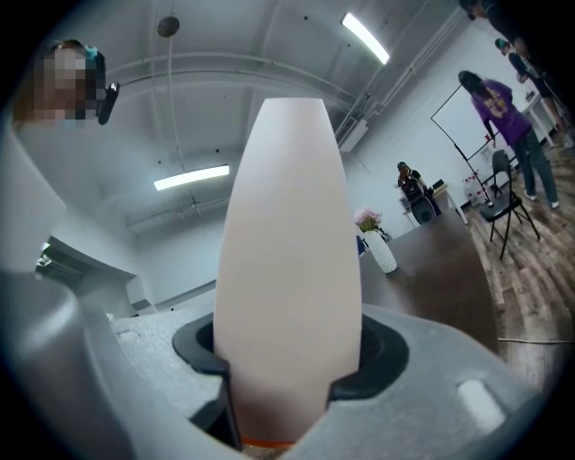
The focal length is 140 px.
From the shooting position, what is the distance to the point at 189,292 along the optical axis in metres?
2.377

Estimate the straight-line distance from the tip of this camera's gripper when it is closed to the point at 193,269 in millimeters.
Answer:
3276

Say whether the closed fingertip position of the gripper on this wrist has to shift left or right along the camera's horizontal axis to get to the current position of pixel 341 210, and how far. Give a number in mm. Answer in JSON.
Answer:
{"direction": "right", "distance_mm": 33}

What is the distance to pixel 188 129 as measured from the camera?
1594mm

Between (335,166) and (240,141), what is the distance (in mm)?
3012

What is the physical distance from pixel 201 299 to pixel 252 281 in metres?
3.298

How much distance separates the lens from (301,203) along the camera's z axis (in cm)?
6.2

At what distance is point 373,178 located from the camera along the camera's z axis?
10.303 ft

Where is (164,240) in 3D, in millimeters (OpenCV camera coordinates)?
(-2843, 205, 2524)

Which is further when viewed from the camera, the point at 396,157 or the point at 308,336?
the point at 396,157

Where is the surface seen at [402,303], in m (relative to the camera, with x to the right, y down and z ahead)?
(0.316, 0.198, 0.282)

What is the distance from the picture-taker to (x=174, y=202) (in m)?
2.536

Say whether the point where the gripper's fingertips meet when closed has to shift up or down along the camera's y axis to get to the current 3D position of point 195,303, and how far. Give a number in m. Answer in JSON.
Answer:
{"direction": "down", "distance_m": 1.460}

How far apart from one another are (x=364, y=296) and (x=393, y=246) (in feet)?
1.925

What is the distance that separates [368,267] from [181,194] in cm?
347.6

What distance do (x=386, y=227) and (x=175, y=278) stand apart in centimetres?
529.9

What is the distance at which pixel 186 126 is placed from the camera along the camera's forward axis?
1.528 meters

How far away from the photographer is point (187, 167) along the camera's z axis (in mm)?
2131

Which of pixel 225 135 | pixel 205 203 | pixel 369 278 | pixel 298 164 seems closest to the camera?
pixel 298 164

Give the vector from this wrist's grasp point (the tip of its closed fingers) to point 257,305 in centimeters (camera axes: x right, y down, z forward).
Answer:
(-0.5, -2.3, -5.6)

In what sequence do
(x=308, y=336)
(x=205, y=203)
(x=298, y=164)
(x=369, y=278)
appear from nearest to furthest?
(x=308, y=336)
(x=298, y=164)
(x=369, y=278)
(x=205, y=203)

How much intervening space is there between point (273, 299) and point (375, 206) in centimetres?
414.4

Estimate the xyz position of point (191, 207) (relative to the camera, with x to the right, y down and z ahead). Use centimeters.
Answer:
(-219.0, -54.0, 272.2)

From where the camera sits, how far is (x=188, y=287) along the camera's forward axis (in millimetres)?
2389

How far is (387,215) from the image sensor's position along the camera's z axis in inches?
122.57

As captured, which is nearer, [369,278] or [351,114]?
[369,278]
